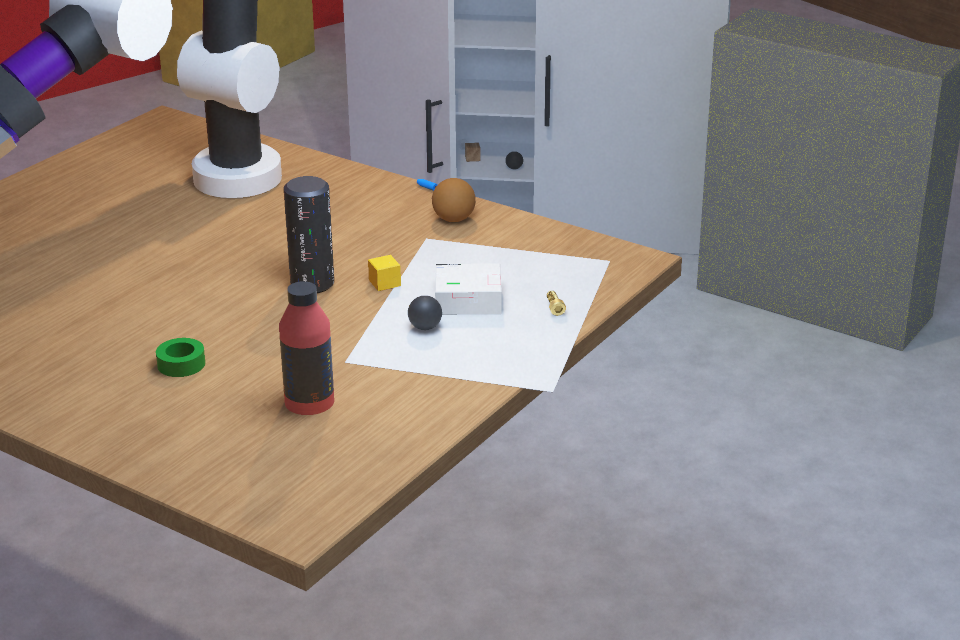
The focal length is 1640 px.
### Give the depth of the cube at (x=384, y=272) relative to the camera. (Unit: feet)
Around 6.4 feet.

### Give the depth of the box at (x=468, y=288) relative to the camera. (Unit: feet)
Around 6.2 feet.

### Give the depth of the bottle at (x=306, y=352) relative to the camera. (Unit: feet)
Around 5.6 feet.

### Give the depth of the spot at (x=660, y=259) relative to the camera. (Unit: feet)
Around 6.7 feet.

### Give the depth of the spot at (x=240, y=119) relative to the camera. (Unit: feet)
Around 7.1 feet.

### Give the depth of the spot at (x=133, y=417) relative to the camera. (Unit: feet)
Around 5.7 feet.

